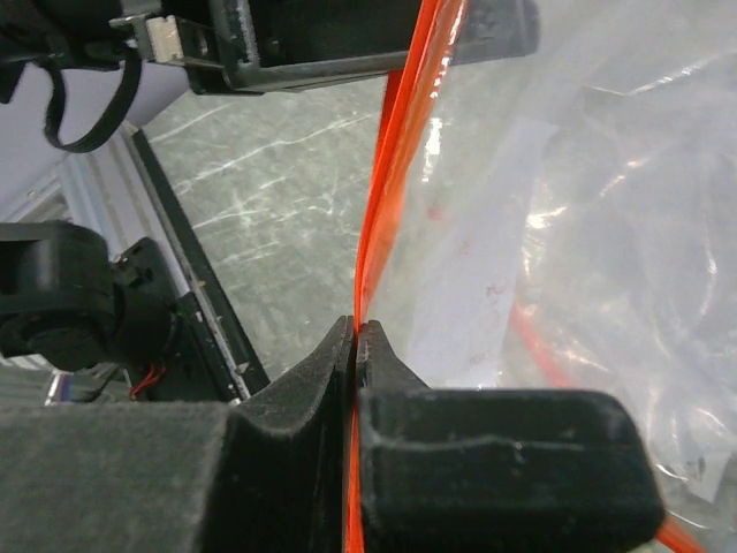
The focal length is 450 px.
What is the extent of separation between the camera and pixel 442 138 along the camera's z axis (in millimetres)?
383

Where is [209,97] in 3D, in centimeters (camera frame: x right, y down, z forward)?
(-18.7, -19.5, 49.9)

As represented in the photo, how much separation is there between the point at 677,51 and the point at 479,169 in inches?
6.54

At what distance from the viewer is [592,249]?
31.9cm

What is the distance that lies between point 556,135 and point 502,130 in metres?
0.043

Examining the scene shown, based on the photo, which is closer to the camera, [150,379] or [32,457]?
[32,457]

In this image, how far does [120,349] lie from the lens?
0.341 m

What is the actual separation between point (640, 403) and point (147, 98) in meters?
0.582

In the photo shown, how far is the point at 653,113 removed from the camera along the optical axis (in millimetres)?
330

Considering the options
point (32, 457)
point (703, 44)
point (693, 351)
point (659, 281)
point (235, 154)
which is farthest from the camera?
point (235, 154)

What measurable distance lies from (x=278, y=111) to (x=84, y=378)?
0.310m

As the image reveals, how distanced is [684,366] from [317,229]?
285 millimetres

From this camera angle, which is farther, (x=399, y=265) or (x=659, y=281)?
(x=399, y=265)

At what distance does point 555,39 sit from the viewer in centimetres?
37.0

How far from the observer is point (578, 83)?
36.0cm

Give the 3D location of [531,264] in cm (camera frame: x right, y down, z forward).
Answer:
(11.3, -0.6, 33.0)

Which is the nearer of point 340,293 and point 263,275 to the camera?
point 340,293

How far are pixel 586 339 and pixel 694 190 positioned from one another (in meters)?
0.127

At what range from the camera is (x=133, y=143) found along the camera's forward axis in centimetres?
51.4

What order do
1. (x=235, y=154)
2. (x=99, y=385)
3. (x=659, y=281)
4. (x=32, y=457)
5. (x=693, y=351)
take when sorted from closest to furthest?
(x=32, y=457)
(x=693, y=351)
(x=659, y=281)
(x=99, y=385)
(x=235, y=154)

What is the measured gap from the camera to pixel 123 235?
462mm

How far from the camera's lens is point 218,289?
40.7cm

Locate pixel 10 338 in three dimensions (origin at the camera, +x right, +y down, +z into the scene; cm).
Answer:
(-22.6, 4.0, 27.6)
